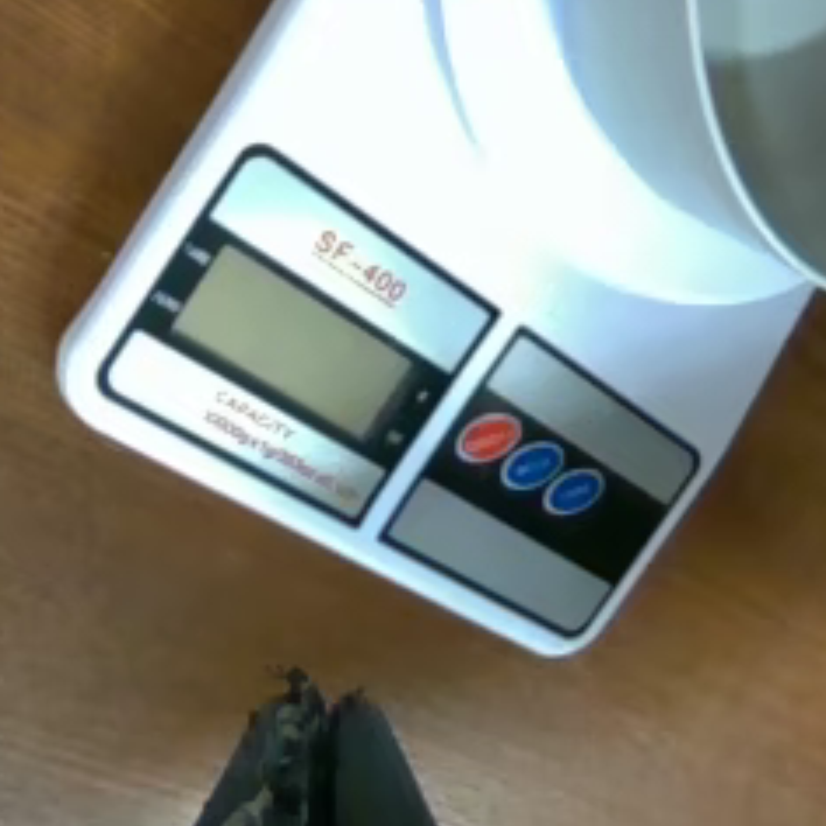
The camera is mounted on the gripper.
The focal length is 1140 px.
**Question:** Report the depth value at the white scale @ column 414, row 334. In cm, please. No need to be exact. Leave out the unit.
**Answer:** 24

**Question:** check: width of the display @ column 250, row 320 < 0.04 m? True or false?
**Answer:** true

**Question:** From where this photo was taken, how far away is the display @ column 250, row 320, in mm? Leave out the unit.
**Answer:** 221

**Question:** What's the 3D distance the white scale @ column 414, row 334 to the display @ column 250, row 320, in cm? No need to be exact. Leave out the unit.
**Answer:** 4

